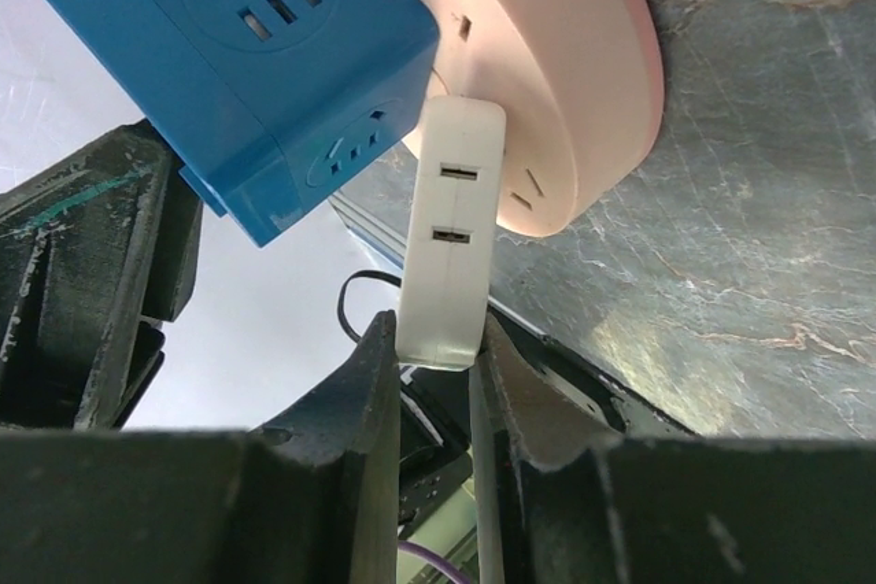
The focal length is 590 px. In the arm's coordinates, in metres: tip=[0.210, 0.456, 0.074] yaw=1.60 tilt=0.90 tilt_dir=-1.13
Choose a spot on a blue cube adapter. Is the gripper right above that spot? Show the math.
Blue cube adapter: pixel (257, 28)
Spot straight below the gripper: (538, 239)
Error right in the image ≈ -0.062 m
Error up in the image ≈ 0.049 m
Image right, in the arm's axes = (cos(yaw), sin(yaw)) = (cos(1.60), sin(1.60)) = (-0.029, 1.000)
Image up, in the arm's axes = (-sin(yaw), cos(yaw)) = (-1.000, -0.029)
Move = error right * image right + error up * image up = -0.062 * (-0.029, 1.000) + 0.049 * (-1.000, -0.029) = (-0.047, -0.063) m
New position = tip + move = (0.210, 0.456) + (-0.047, -0.063) = (0.163, 0.393) m
Length of the move = sqrt((-0.047)^2 + (-0.063)^2) = 0.079 m
Lined up (within 0.02 m)? 0.079 >= 0.02, so no
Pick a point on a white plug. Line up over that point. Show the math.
White plug: pixel (462, 151)
Spot straight below the gripper: (538, 239)
Error right in the image ≈ -0.017 m
Error up in the image ≈ 0.038 m
Image right, in the arm's axes = (cos(yaw), sin(yaw)) = (cos(1.60), sin(1.60)) = (-0.029, 1.000)
Image up, in the arm's axes = (-sin(yaw), cos(yaw)) = (-1.000, -0.029)
Move = error right * image right + error up * image up = -0.017 * (-0.029, 1.000) + 0.038 * (-1.000, -0.029) = (-0.038, -0.018) m
New position = tip + move = (0.210, 0.456) + (-0.038, -0.018) = (0.172, 0.438) m
Length of the move = sqrt((-0.038)^2 + (-0.018)^2) = 0.042 m
Lined up already (within 0.02 m)? 0.042 >= 0.02, so no
